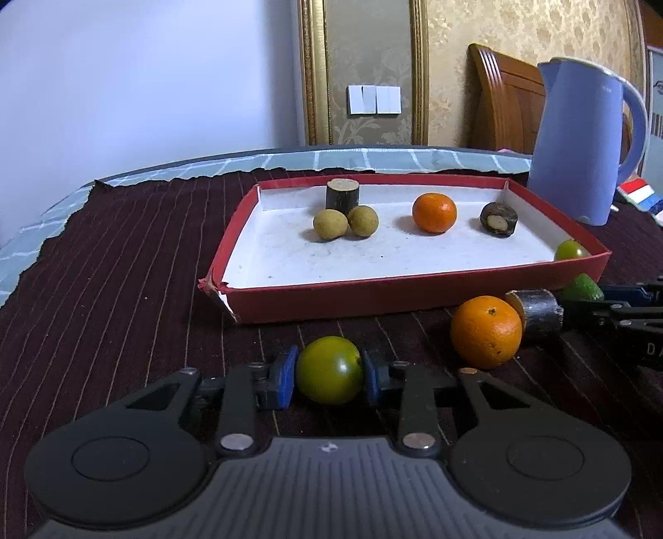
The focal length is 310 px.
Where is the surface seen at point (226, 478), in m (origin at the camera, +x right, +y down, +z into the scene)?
(-0.019, 0.038, 0.047)

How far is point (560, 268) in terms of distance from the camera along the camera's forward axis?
0.605ft

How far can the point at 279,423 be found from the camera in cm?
13.7

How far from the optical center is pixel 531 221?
29.8 cm

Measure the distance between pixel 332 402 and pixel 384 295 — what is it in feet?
0.249

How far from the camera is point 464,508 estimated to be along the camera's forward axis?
1.51 inches

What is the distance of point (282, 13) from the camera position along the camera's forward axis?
2.189ft

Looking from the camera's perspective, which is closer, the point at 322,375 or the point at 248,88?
the point at 322,375

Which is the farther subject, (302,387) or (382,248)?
(382,248)

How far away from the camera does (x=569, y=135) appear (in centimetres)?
28.9

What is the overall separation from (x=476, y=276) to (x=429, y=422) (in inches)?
5.36

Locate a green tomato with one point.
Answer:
[329,368]

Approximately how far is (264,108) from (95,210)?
0.612 meters

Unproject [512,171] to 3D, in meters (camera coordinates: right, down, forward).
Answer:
(0.357, -0.203, 0.502)

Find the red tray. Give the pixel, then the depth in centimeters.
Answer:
[373, 292], 18.0 centimeters

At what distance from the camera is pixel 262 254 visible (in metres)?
0.261

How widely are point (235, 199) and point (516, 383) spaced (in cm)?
35.9

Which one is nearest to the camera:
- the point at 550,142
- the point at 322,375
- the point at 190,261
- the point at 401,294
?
the point at 322,375

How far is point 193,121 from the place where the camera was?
0.784 metres
